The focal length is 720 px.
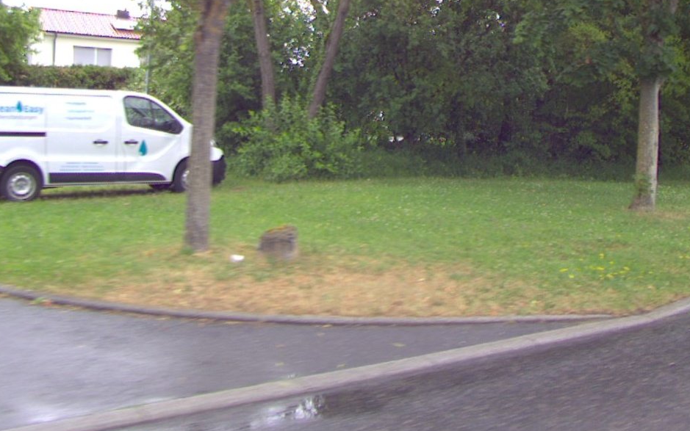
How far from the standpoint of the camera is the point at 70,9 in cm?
5007

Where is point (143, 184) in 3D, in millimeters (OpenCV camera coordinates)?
(-4022, -590, 14279)

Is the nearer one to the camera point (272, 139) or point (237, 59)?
point (272, 139)

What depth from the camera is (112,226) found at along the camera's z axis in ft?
29.2

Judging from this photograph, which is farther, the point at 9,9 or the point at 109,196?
the point at 9,9

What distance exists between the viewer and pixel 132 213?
9.96m

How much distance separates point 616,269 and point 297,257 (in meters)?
3.26

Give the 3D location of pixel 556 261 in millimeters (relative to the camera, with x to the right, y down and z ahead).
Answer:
(2216, 443, 7804)

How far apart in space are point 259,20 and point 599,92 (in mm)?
11795

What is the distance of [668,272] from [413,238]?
2.68 meters

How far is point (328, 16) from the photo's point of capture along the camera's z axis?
15.6 meters

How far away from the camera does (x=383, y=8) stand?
50.7 ft

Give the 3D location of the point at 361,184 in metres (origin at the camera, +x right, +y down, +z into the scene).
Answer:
(0.29, -0.54, 13.03)

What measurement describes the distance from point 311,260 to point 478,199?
505 centimetres

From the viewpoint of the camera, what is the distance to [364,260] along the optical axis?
7.36m

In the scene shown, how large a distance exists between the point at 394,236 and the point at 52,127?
22.6 ft

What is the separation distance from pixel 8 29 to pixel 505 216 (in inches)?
1104

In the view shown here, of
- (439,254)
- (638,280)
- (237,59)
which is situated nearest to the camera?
(638,280)

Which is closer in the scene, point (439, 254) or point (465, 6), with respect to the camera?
point (439, 254)

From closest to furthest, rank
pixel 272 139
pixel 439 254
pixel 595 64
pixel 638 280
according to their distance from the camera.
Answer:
1. pixel 638 280
2. pixel 439 254
3. pixel 595 64
4. pixel 272 139

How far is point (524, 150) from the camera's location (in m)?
19.6

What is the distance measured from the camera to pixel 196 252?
23.9 feet

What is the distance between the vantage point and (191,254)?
7.21m
